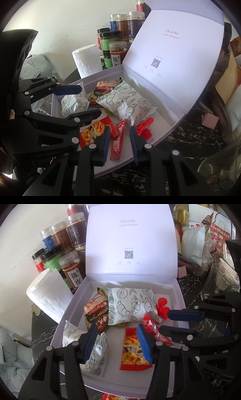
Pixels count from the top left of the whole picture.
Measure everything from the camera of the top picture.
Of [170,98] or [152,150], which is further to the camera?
[170,98]

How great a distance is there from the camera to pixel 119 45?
0.253 meters

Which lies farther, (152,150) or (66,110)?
(66,110)

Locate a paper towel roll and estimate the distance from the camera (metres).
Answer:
[87,61], 0.224 metres

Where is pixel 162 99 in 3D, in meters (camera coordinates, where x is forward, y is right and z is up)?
(0.172, 0.087, 0.011)

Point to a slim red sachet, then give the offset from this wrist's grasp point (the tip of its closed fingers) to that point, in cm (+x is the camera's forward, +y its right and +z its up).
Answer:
[117,144], offset (2.5, -0.5, -3.5)

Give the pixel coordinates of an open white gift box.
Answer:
(177, 120)

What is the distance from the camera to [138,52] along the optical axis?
0.211 m

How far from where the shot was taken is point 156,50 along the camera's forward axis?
17.0 centimetres

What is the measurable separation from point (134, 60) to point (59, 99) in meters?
0.234

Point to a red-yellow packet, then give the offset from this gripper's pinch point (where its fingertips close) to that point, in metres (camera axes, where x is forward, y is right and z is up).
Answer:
(93,132), offset (0.034, -0.050, -0.016)

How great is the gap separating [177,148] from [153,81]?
0.150m

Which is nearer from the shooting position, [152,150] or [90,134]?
[152,150]

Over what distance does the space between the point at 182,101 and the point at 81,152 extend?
165mm

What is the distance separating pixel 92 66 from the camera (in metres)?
0.239

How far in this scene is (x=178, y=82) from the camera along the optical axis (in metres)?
0.139

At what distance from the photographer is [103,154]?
73 millimetres

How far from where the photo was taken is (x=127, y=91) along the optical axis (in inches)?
7.24

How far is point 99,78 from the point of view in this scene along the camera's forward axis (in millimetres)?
258

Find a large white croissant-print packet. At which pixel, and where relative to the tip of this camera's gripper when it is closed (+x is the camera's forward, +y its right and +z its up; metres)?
(128, 102), offset (0.033, 0.014, 0.040)

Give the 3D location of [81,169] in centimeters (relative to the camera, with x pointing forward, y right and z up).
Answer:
(5.0, -2.7, -4.6)

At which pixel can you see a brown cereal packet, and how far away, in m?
(104, 89), 0.220 m

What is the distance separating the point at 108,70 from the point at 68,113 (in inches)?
6.38
